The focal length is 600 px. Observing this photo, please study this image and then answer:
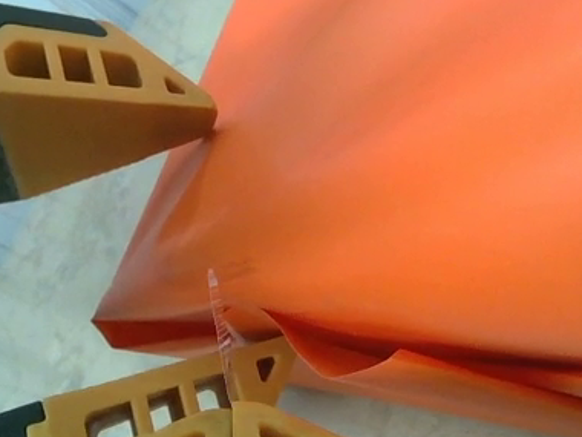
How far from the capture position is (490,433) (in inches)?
5.73

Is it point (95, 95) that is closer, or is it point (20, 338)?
point (95, 95)

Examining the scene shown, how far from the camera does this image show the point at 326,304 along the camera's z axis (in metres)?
0.096

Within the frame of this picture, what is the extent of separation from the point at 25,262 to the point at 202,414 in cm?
48.4

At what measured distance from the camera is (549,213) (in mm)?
68

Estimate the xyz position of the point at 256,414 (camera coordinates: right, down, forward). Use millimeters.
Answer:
(-5, 28, 87)

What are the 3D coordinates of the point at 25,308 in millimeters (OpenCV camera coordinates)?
(-207, 71, 452)

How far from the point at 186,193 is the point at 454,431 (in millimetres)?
90

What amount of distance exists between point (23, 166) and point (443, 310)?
0.394ft

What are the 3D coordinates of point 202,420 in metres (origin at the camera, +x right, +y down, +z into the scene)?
(-0.013, 0.029, 0.084)

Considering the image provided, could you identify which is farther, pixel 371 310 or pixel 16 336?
pixel 16 336

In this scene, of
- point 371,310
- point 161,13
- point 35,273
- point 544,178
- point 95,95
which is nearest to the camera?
point 544,178

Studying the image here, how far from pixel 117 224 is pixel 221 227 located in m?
0.277

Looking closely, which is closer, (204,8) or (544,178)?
(544,178)

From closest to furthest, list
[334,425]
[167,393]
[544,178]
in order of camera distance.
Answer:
[544,178], [167,393], [334,425]

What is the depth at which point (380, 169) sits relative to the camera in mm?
92

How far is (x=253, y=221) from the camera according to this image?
11.9cm

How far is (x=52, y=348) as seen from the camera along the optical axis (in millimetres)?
371

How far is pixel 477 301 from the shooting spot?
77mm

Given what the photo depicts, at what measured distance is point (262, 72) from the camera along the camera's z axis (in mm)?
162

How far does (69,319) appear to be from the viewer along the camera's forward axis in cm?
37.2

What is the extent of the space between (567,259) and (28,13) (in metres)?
0.130

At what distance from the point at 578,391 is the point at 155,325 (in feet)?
0.319
